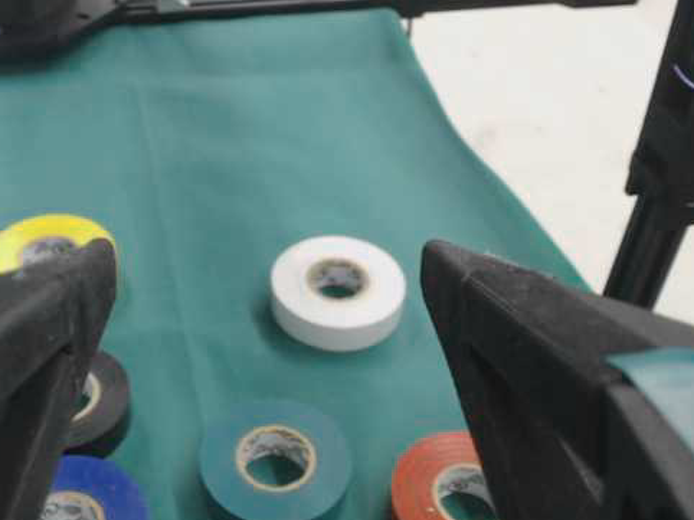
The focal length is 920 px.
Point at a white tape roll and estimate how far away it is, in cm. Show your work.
Pixel: (339, 288)
Endpoints: (271, 293), (405, 293)
Apparent size = 405 − 271 = 134 px
Physical size ≈ 7.5 cm
Depth = focal length × physical size / apparent size = 920 × 7.5 / 134 = 51.5 cm
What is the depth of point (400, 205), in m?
0.606
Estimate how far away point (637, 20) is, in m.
2.575
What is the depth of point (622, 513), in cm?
9.6
